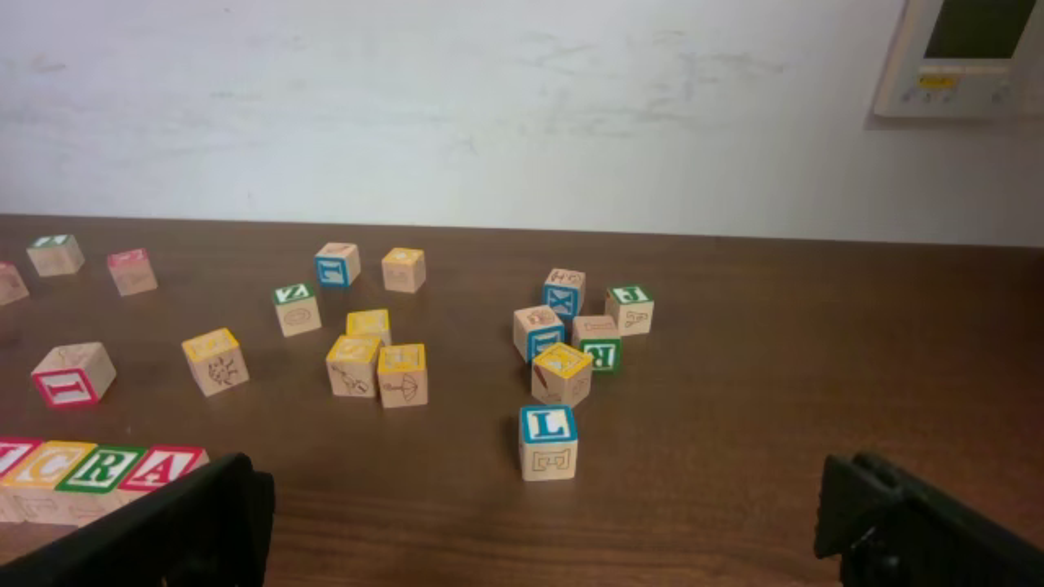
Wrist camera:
Not the length, the width: how wide is the cube near (548, 439)? Roughly is fine.
around 3 cm
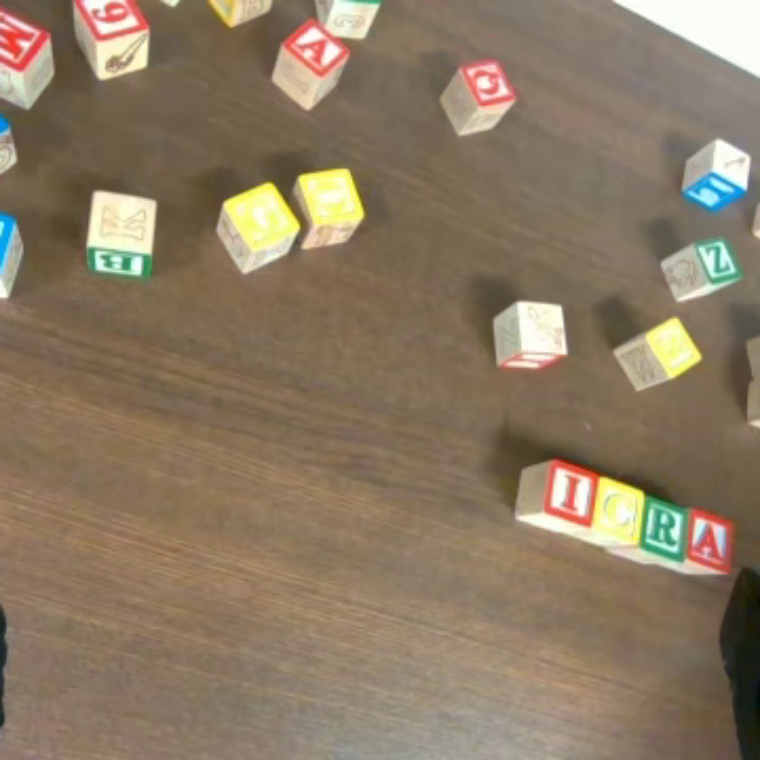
Not the length, the width: how wide is the yellow cube near (326, 188)? Roughly is fine.
around 3 cm
